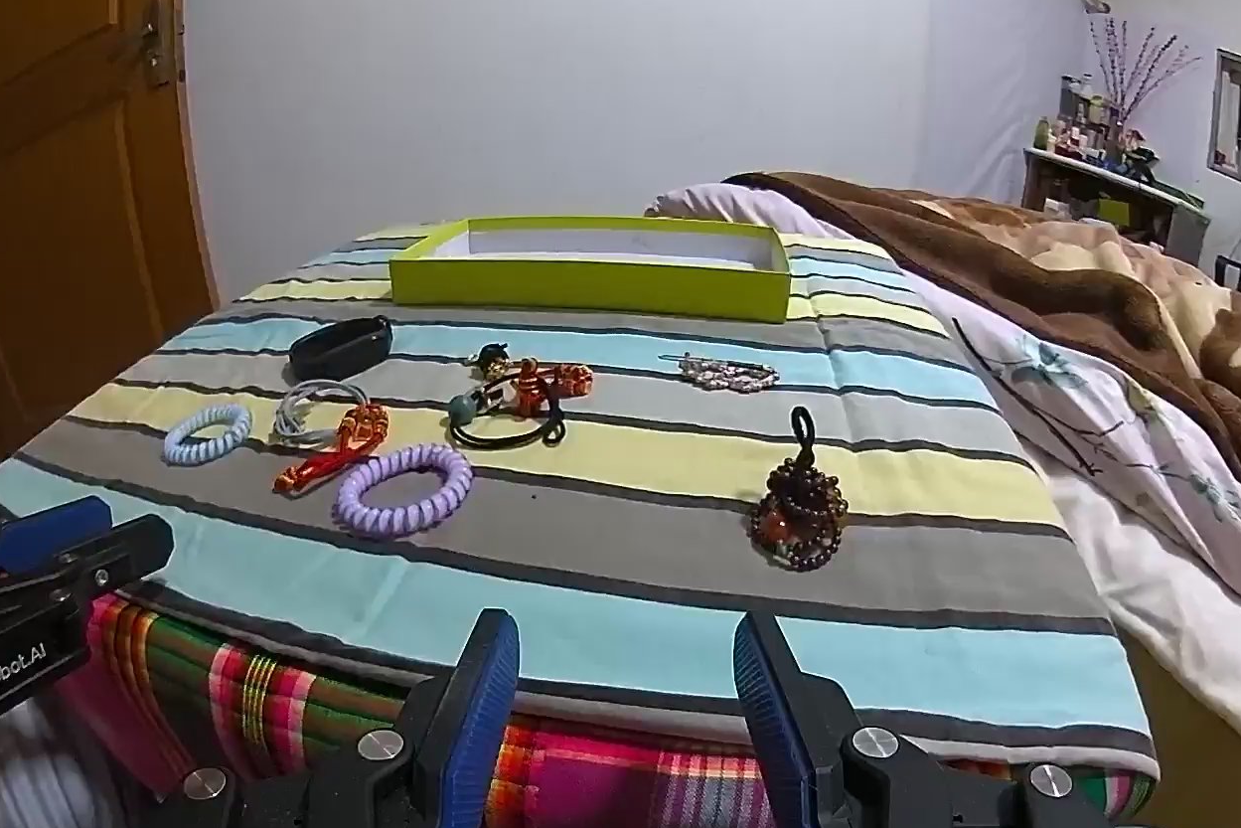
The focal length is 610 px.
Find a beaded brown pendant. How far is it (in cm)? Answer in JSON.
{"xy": [800, 521], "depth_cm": 20.1}
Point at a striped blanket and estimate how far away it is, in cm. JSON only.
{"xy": [960, 620], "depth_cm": 17.2}
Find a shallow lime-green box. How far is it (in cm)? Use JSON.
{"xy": [524, 261], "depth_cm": 38.1}
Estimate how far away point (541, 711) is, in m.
0.146
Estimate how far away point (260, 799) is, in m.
0.066
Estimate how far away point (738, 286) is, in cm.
36.8
